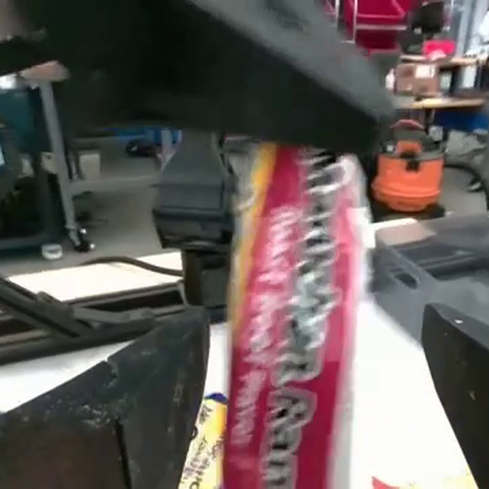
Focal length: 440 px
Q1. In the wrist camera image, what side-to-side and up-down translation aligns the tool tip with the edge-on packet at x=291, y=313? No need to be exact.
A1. Left: 6 mm; up: 8 mm.

